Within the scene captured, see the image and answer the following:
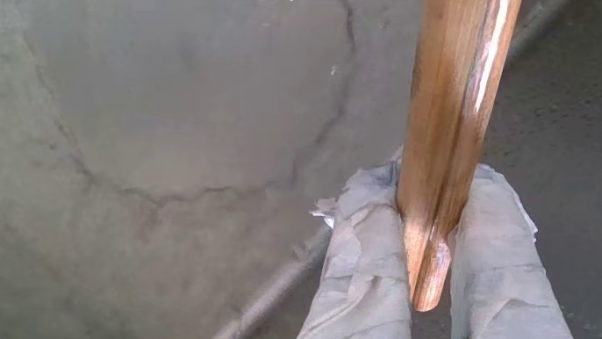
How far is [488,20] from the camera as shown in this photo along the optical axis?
81mm

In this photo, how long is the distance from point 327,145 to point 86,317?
17.5cm

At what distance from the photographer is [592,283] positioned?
0.651ft

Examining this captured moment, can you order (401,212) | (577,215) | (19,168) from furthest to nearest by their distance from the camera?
(19,168), (577,215), (401,212)

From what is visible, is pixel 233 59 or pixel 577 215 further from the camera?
pixel 233 59

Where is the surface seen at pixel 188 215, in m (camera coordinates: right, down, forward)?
(-0.065, 0.028, 0.346)

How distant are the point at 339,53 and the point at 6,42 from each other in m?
0.179

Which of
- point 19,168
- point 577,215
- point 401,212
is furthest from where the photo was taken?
point 19,168

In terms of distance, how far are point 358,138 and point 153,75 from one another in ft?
0.438

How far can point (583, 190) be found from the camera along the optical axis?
0.766 feet

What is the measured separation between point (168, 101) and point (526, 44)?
212mm

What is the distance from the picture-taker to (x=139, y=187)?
0.331m

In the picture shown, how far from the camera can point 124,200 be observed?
0.329 meters

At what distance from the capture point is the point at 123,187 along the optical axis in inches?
12.85

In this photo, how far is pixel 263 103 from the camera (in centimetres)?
35.0

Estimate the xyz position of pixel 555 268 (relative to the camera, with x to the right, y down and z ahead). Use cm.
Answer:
(10.2, 3.9, 21.6)

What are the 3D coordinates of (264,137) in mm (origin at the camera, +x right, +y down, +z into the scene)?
(-21, -19, 355)

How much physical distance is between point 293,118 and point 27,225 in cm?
15.8

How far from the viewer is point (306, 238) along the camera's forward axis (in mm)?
373

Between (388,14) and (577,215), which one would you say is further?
(388,14)

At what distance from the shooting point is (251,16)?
1.099ft
